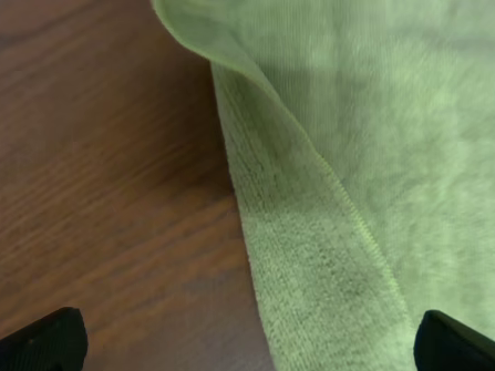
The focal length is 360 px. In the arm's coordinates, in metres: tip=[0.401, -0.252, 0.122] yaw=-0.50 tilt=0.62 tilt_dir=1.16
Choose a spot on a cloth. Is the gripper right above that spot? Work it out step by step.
Cloth: pixel (408, 106)
Spot straight below the gripper: (257, 290)
Gap right in the picture ≈ 0.095 m
Gap up in the picture ≈ 0.114 m
Picture right, in the arm's axes = (cos(yaw), sin(yaw)) = (cos(-0.50), sin(-0.50)) = (0.878, -0.479)
Picture up, in the arm's axes = (-sin(yaw), cos(yaw)) = (0.479, 0.878)
Move = gap right × picture right + gap up × picture up = 0.095 × (0.878, -0.479) + 0.114 × (0.479, 0.878) = (0.138, 0.055) m
Target = tip + move = (0.401, -0.252) + (0.138, 0.055) = (0.539, -0.197) m
Length of the move = √(0.138² + 0.055²) = 0.149 m
Lined up (within 0.02 m)? 0.149 ≥ 0.02, so no
